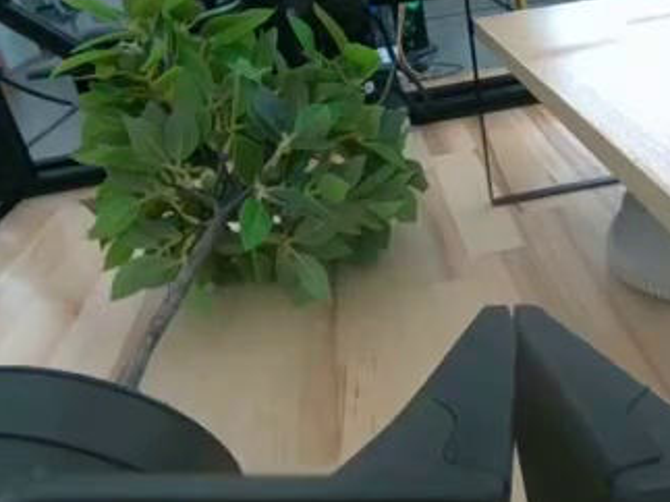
Prompt: Quick one: the surface at (183, 318) or the surface at (206, 181), which is farther out from the camera?
Response: the surface at (183, 318)

Prompt: The surface at (610, 67) — depth?
Response: 0.290 m

Prompt: Please determine how far apart the surface at (3, 173) and the surface at (559, 432) are.
Response: 0.794 m

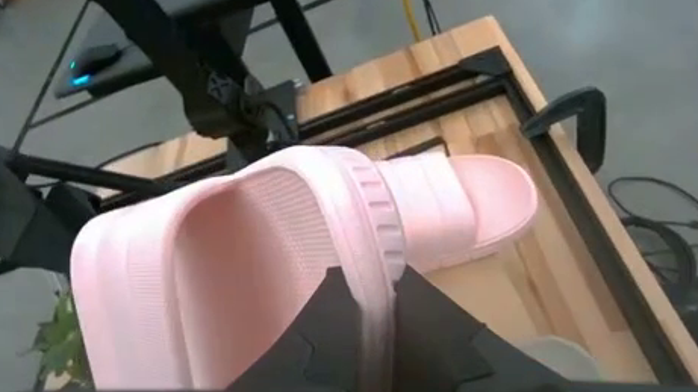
Prompt: Quick one: the surface at (556, 214) or the surface at (464, 206), which is farther out from the camera?
Response: the surface at (556, 214)

Prompt: The surface at (391, 276) — depth?
Response: 0.098 m

Prompt: Please determine how far apart the surface at (694, 289) and the surface at (391, 276) are.
Response: 1.468 m

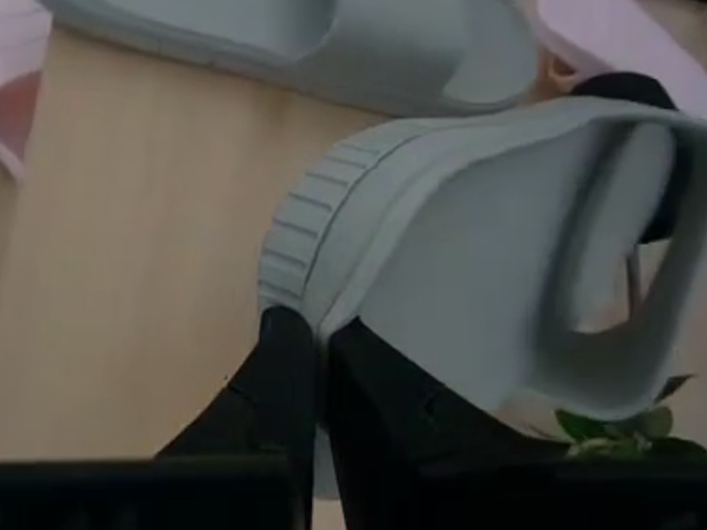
Prompt: Quick one: the surface at (136, 369) or the surface at (408, 147), which is farther out from the camera?
Response: the surface at (136, 369)

Prompt: The surface at (230, 358) — depth?
Response: 0.257 m

Prompt: Please determine how far apart the surface at (478, 138) and the surface at (230, 358) are.
Response: 0.166 m

